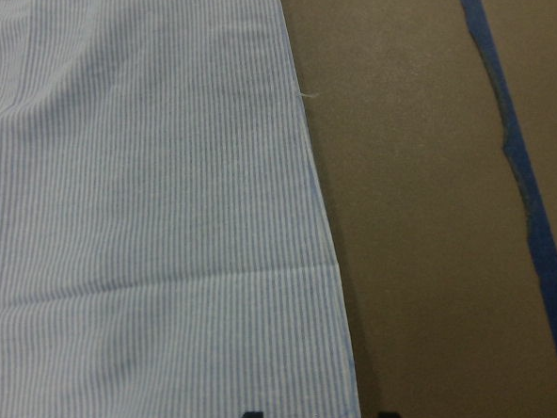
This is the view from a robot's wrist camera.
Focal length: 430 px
From where the picture was taken, the point at column 362, row 358 is about 6.7 inches away.
The point at column 289, row 380 is at a depth of 6.6 inches.
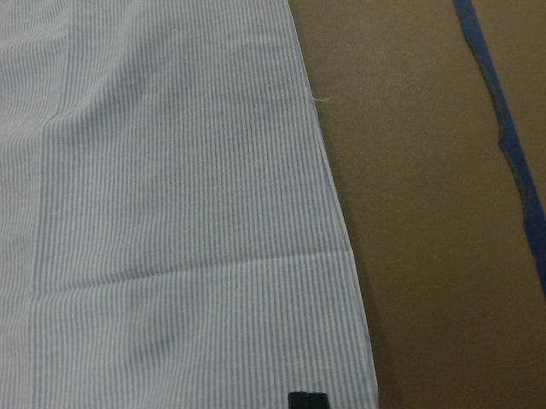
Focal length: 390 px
From where the picture was taken, the point at column 66, row 230 is about 8.4 inches away.
The point at column 299, row 78 is at a depth of 8.7 inches.
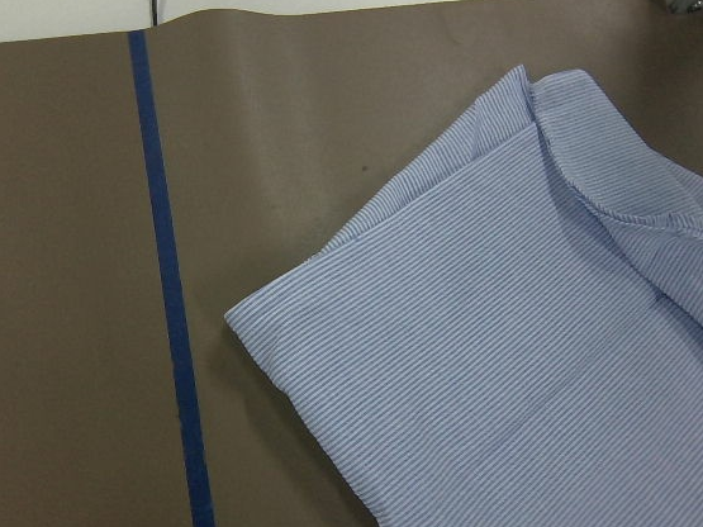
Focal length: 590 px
From where the picture was taken, the point at column 701, row 300 is about 13.7 inches away.
The point at column 24, row 466 is at a depth of 10.9 inches.
